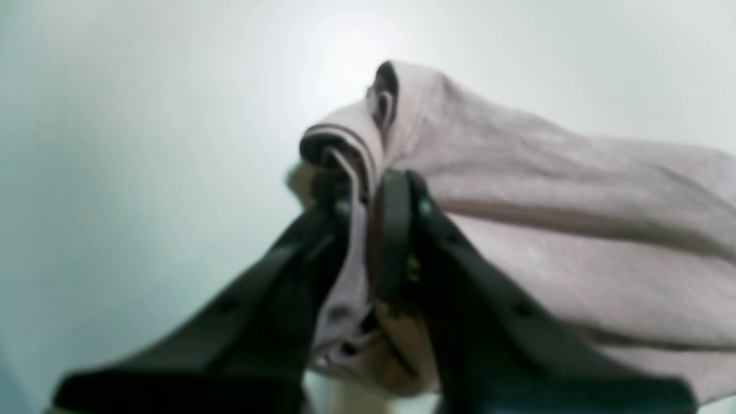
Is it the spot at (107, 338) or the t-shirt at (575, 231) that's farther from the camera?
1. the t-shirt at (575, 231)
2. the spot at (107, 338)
1
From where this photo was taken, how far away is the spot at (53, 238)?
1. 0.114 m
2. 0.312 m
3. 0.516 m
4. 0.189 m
1
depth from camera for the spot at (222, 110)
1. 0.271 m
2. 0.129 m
2
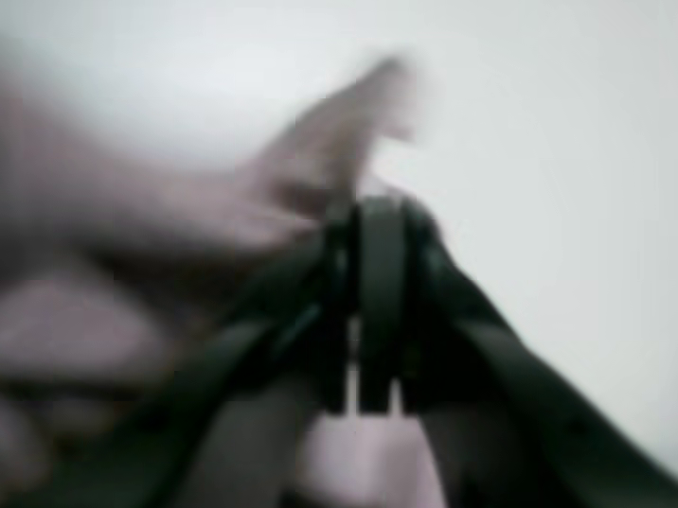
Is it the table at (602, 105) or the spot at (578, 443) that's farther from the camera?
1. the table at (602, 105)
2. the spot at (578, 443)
1
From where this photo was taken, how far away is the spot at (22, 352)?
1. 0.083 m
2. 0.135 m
2
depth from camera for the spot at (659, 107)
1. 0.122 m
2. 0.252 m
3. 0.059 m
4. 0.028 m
2
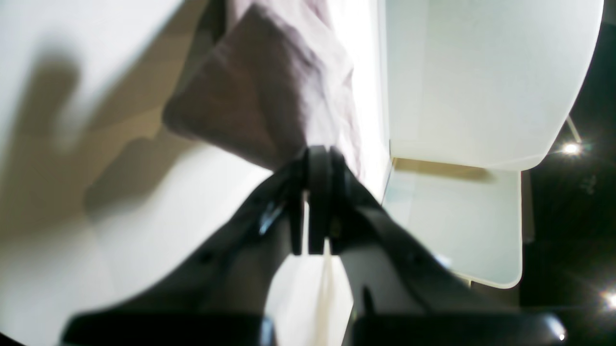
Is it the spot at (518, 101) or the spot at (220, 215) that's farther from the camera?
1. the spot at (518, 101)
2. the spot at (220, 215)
1
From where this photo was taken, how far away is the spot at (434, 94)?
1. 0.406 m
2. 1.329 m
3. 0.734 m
3
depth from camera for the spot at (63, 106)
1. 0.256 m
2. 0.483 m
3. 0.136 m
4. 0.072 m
3
